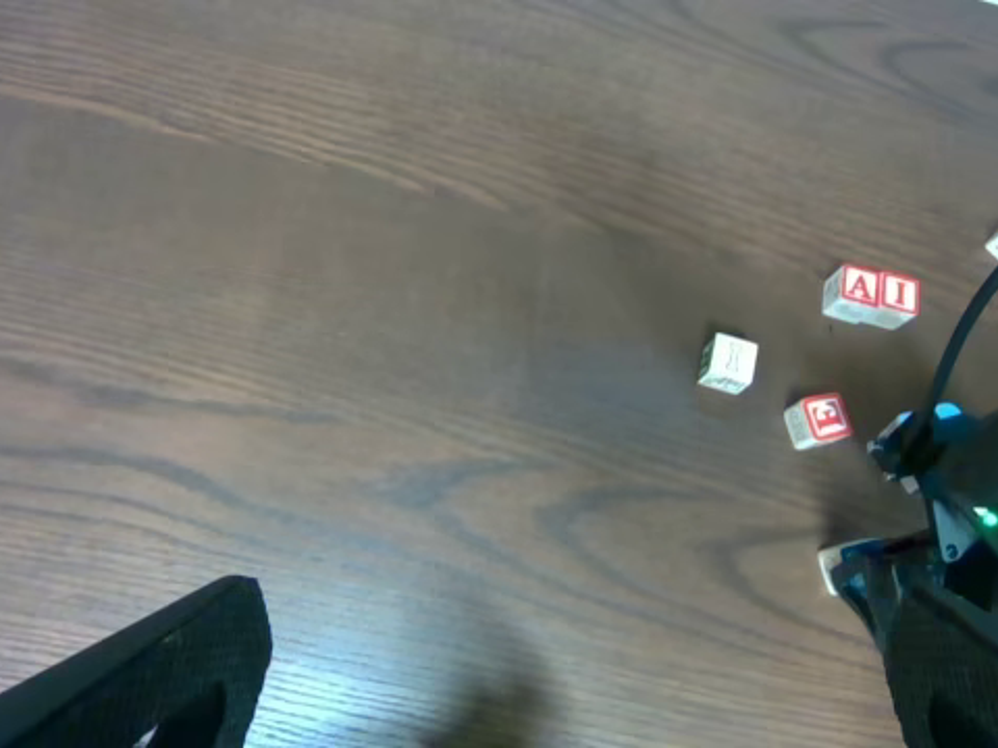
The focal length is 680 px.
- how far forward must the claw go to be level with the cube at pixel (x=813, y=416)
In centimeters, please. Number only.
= 32.4
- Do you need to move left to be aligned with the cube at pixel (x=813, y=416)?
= no
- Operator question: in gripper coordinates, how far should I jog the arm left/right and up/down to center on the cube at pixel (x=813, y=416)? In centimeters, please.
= right 16.2, down 15.2
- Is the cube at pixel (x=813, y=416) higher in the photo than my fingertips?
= yes
